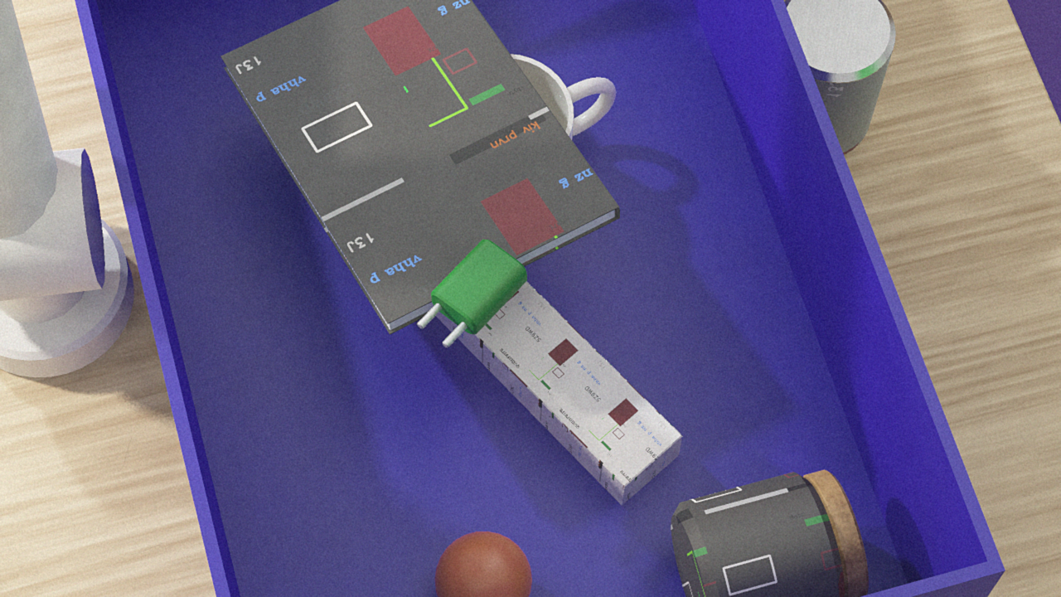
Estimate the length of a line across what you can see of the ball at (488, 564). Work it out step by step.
Physical size ≈ 5.3 cm
Edge pixels: (438, 564), (529, 564)
Size in pixels = 529 − 438 = 91 px
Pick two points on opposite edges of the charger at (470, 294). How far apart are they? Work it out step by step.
Physical size ≈ 3.4 cm
Edge pixels: (449, 274), (492, 316)
Size in pixels = √((492 − 449)² + (316 − 274)²) = 60 px
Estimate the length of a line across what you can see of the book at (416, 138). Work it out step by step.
Physical size ≈ 15.7 cm
Edge pixels: (310, 205), (523, 72)
Size in pixels = √((523 − 310)² + (205 − 72)²) = 251 px
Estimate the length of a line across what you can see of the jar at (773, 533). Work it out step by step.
Physical size ≈ 10.9 cm
Edge pixels: (671, 533), (859, 533)
Size in pixels = 859 − 671 = 188 px
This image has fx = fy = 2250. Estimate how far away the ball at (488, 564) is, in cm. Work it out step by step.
Distance = focal length × physical size / size in pixels = 2250 × 5.3 / 91 = 131.0 cm
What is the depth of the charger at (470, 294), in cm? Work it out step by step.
Distance = focal length × physical size / size in pixels = 2250 × 3.4 / 60 = 127.5 cm
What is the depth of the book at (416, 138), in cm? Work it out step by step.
Distance = focal length × physical size / size in pixels = 2250 × 15.7 / 251 = 140.7 cm
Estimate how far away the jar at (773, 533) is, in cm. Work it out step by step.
Distance = focal length × physical size / size in pixels = 2250 × 10.9 / 188 = 130.5 cm
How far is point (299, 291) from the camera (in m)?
1.424
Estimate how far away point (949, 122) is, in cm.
148.5
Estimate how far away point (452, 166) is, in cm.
135.0
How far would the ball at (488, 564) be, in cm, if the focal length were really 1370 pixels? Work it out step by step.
Distance = focal length × physical size / size in pixels = 1370 × 5.3 / 91 = 79.8 cm
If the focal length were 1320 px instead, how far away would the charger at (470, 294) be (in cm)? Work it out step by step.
Distance = focal length × physical size / size in pixels = 1320 × 3.4 / 60 = 74.8 cm
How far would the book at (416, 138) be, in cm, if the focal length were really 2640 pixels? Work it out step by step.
Distance = focal length × physical size / size in pixels = 2640 × 15.7 / 251 = 165.1 cm
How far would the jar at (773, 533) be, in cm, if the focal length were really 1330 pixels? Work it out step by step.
Distance = focal length × physical size / size in pixels = 1330 × 10.9 / 188 = 77.1 cm
